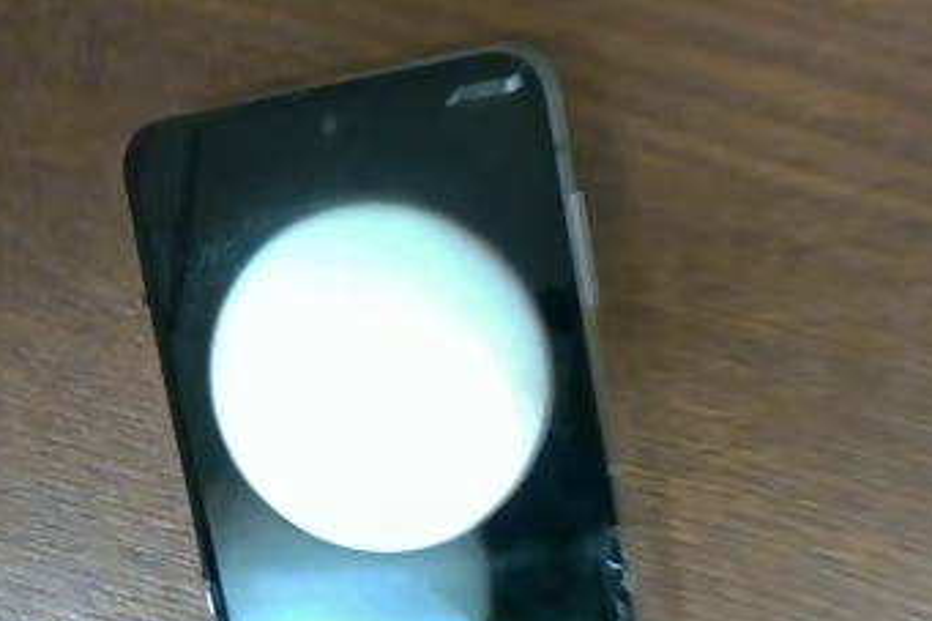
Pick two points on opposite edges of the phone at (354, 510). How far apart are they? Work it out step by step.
True size ≈ 7.0 cm
Edge pixels: (201, 539), (610, 464)
Size in the image = √((610 − 201)² + (539 − 464)²) = 416 px
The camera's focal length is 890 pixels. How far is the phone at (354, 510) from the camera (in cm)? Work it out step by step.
Distance = focal length × true size ÷ size in the image = 890 × 7.0 ÷ 416 = 15.0 cm
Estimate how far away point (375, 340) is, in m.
0.144
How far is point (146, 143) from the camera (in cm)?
14.5
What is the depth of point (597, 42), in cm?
14.4
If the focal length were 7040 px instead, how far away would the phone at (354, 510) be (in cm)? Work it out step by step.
Distance = focal length × true size ÷ size in the image = 7040 × 7.0 ÷ 416 = 118.5 cm
